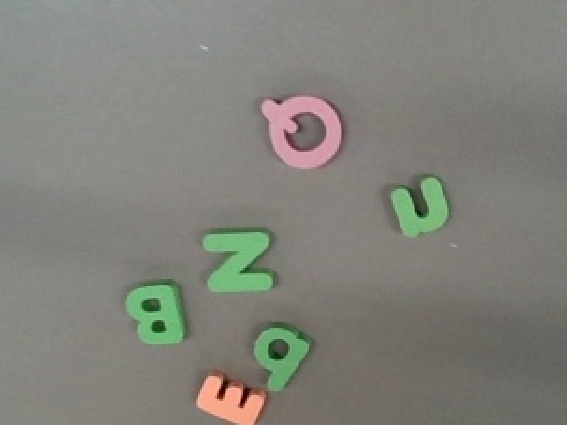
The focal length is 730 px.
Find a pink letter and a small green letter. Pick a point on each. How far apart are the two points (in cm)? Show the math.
Pink letter: pixel (279, 111), depth ≈ 32.7 cm
Small green letter: pixel (279, 349), depth ≈ 36.8 cm
Difference in the image plane ≈ 11.3 cm
Depth difference = 36.8 - 32.7 = 4.1 cm
Straight-line distance = √(difference in the image plane² + depth difference²) = √(11.3² + 4.1²) = 12.0 cm
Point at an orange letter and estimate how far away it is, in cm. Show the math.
Location: (229, 401)
Edges: (203, 388), (259, 412)
Apparent size = √((259 - 203)² + (412 - 388)²) = 61 px
Real size ≈ 3.2 cm
Distance from the camera = focal length · real size / apparent size = 730 · 3.2 / 61 = 38.3 cm
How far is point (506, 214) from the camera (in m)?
0.342
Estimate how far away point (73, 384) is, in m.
0.381
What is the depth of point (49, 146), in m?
0.345
